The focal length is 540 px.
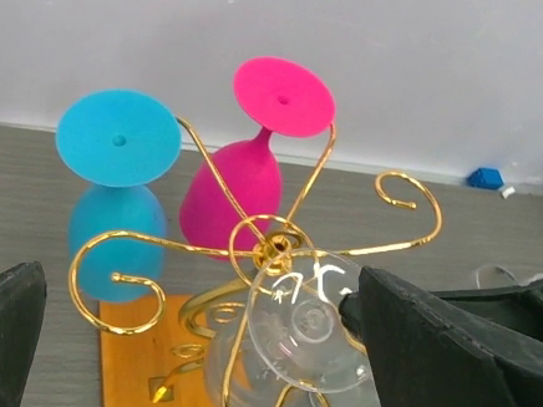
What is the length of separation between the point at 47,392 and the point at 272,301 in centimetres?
34.8

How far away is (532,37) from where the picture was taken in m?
0.726

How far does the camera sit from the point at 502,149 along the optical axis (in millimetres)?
928

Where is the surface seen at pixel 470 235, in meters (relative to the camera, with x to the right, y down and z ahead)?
(0.308, 0.051, 0.882)

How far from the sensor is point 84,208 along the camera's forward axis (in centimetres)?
37.5

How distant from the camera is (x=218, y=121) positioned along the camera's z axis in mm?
762

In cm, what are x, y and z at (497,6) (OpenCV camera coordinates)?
(26.6, -23.3, 67.2)

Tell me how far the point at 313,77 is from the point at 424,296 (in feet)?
0.982

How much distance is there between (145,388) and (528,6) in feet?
2.050

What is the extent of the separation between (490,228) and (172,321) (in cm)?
56.7

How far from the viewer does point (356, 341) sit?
263 millimetres

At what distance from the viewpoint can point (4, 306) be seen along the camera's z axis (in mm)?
114

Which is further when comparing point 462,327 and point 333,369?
point 333,369

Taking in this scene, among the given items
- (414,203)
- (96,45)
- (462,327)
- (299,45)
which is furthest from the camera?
(414,203)

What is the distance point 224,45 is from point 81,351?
1.285 feet

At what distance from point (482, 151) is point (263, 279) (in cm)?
71.5

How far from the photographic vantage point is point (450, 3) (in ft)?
2.157

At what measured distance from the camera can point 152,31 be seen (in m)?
0.614

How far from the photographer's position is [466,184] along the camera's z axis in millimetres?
976

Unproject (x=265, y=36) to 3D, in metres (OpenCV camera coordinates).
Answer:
(-0.008, -0.200, 0.651)

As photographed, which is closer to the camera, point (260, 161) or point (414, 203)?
point (260, 161)

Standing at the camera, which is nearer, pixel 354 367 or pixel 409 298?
pixel 409 298

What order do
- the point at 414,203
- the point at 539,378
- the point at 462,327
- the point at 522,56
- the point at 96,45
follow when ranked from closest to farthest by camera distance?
the point at 539,378, the point at 462,327, the point at 96,45, the point at 522,56, the point at 414,203
